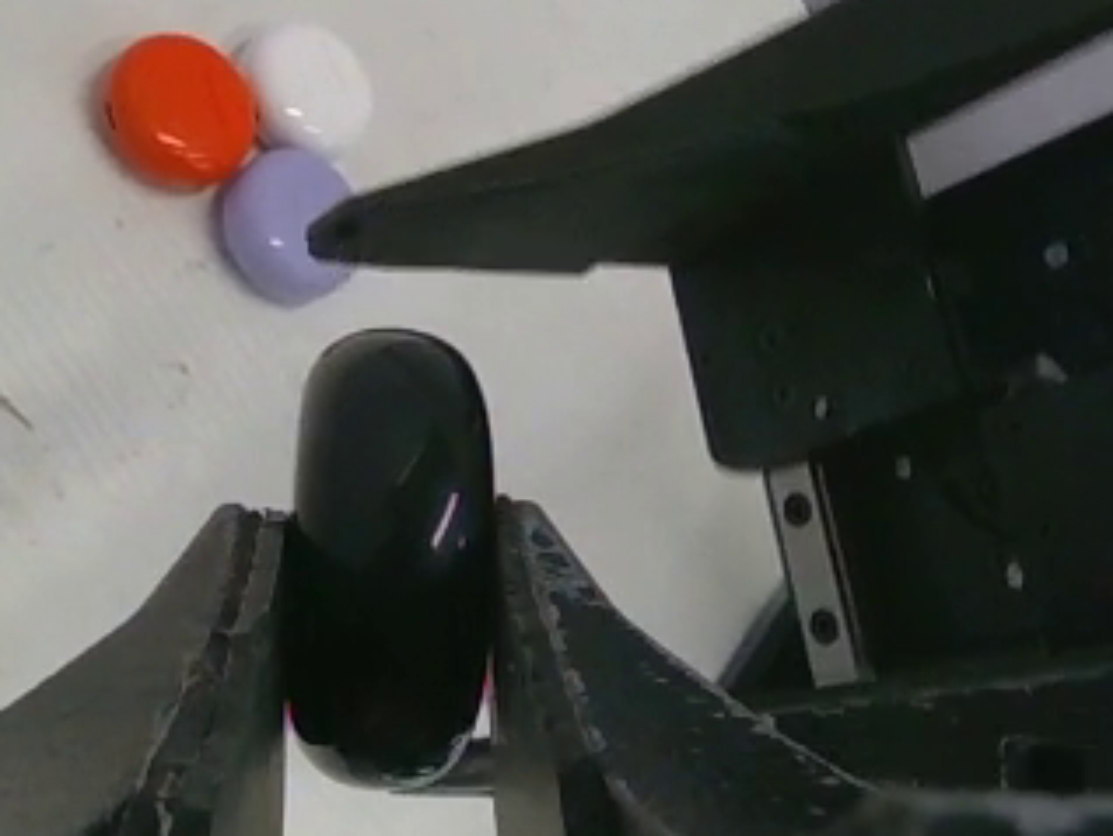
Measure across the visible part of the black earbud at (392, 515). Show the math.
True size ≈ 4.6 cm
Opposite edges: (392, 330), (392, 785)
Size in the image = 785 - 330 = 455 px
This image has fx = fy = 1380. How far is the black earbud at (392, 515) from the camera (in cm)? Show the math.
Distance from the camera = focal length * true size / size in the image = 1380 * 4.6 / 455 = 14.0 cm
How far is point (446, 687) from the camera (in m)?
0.132
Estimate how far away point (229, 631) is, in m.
0.103
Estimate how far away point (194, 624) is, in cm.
10.5
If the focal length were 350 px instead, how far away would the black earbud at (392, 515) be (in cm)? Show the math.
Distance from the camera = focal length * true size / size in the image = 350 * 4.6 / 455 = 3.5 cm
